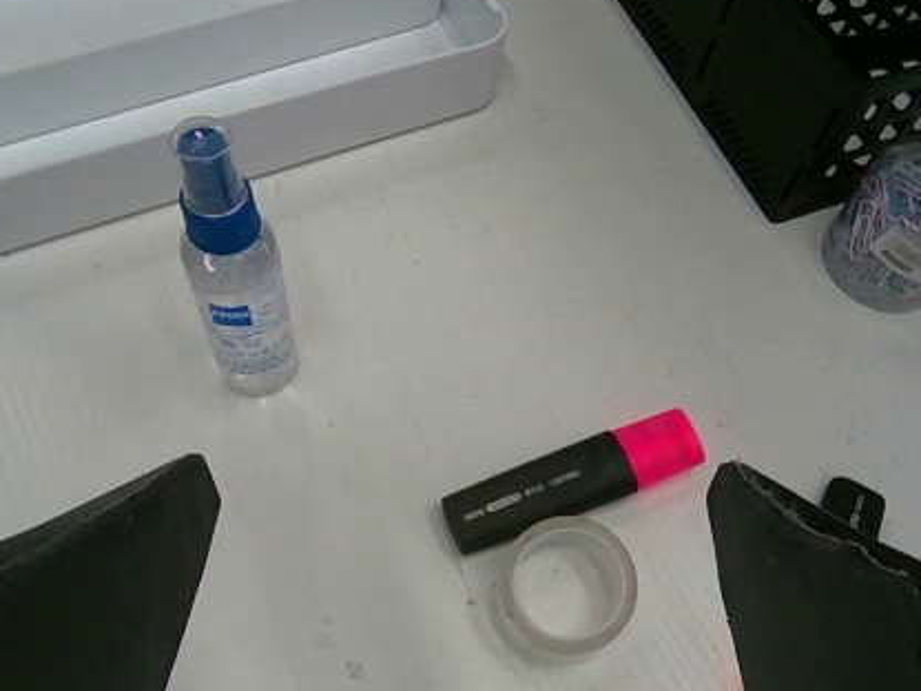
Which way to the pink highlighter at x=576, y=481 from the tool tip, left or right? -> Right.
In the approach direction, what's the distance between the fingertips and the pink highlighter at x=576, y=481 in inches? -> About 4.0 in.
